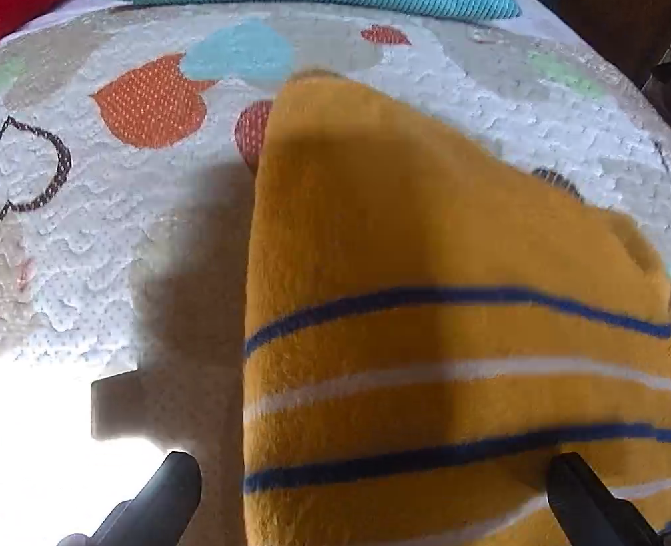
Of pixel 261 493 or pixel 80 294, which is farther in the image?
pixel 80 294

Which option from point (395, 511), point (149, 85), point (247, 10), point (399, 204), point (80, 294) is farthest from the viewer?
point (247, 10)

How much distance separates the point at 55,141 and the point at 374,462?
29.2cm

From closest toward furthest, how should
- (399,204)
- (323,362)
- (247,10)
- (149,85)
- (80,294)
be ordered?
(323,362)
(399,204)
(80,294)
(149,85)
(247,10)

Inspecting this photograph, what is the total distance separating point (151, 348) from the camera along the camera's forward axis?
0.516 feet

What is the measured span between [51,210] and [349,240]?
0.192 m

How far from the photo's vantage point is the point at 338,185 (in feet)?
0.441

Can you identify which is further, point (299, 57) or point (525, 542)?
point (299, 57)

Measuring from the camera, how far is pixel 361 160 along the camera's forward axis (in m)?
0.142

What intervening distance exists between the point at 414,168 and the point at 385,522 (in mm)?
115

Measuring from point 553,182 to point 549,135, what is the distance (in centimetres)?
5.3

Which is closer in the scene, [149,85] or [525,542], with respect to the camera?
[525,542]

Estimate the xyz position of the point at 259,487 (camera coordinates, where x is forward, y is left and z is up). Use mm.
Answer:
(94, 21, -54)

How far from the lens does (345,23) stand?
1.060 ft

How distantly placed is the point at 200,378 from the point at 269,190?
0.076 metres

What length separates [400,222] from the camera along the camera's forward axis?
126 millimetres

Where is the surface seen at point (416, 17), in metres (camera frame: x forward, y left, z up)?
(0.358, -0.074, 0.267)

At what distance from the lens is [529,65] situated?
13.11 inches

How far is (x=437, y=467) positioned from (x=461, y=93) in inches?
11.01

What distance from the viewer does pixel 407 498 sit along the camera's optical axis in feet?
0.281

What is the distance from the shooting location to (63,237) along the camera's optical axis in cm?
18.9

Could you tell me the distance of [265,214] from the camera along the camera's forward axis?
0.139 metres

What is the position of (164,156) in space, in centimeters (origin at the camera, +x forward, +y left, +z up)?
(22.4, 10.2, 7.2)
